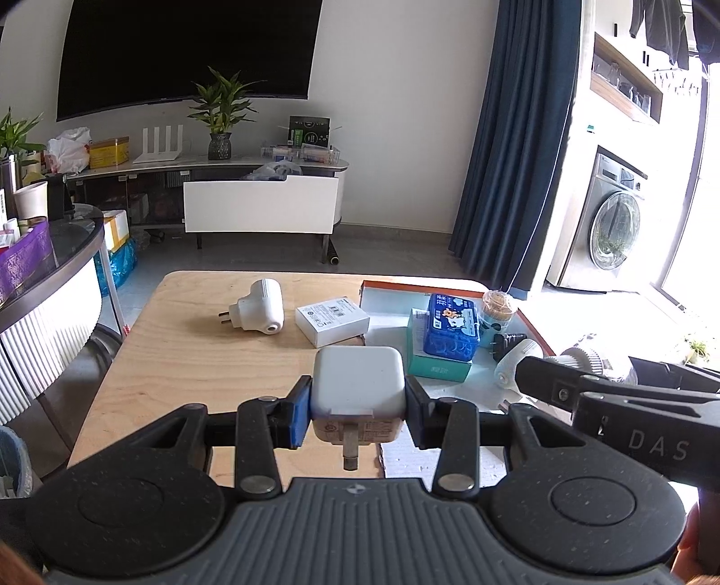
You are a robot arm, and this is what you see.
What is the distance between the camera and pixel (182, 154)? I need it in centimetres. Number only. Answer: 131.5
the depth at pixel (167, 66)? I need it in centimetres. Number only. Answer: 104.6
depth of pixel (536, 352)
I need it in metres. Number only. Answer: 0.347
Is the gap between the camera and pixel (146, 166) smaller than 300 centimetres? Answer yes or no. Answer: yes
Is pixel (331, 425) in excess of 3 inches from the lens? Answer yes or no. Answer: yes
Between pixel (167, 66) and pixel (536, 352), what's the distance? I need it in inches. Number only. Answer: 67.7
